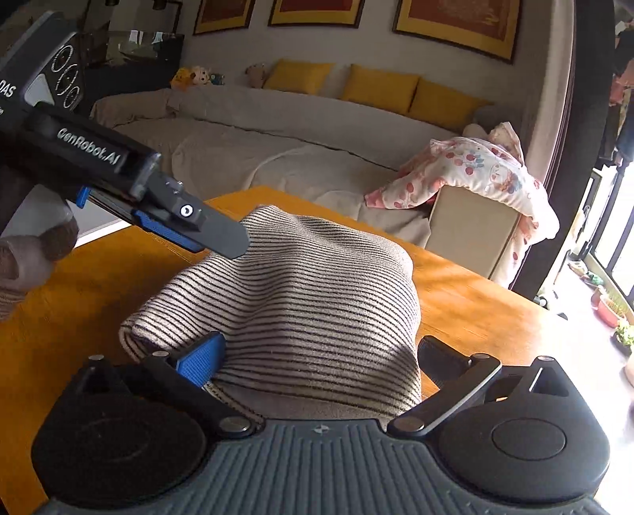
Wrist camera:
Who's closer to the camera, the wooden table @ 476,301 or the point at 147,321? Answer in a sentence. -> That would be the point at 147,321.
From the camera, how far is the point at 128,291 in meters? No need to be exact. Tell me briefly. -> Close to 0.23 m.
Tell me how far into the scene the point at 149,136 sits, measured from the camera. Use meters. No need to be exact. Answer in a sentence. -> That's 1.30 m.
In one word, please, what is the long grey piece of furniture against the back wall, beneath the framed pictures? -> Sofa
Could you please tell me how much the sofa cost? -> Sorry, the photo can't tell me that.
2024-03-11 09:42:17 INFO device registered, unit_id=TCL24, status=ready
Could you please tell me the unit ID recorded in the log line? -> The unit ID recorded in the log line is TCL24.
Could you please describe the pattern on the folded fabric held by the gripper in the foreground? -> It has thin, dark stripes on a light background.
